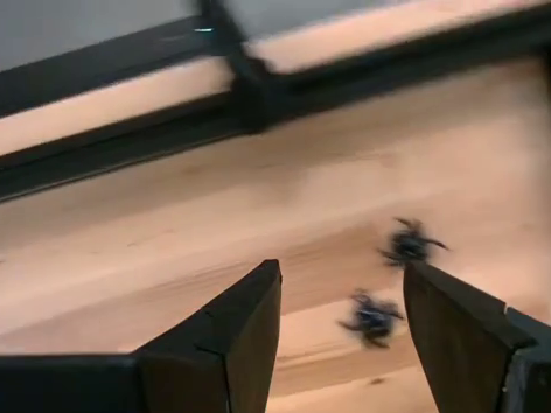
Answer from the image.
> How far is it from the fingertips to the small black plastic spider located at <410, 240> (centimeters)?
9.3
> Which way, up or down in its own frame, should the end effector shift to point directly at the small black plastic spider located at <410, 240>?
down
